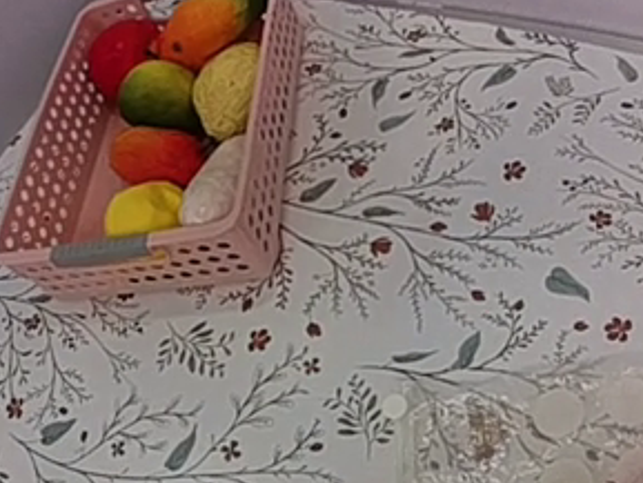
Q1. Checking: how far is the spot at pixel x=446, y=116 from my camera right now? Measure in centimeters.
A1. 57.1 centimeters

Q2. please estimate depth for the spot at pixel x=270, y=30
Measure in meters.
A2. 0.573 meters

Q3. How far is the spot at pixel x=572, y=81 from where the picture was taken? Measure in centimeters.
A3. 55.0 centimeters

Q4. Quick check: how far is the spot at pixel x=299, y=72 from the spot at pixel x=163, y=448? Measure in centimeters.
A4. 33.8 centimeters

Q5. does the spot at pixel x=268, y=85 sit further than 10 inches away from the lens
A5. Yes

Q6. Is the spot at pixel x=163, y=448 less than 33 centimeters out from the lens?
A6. No

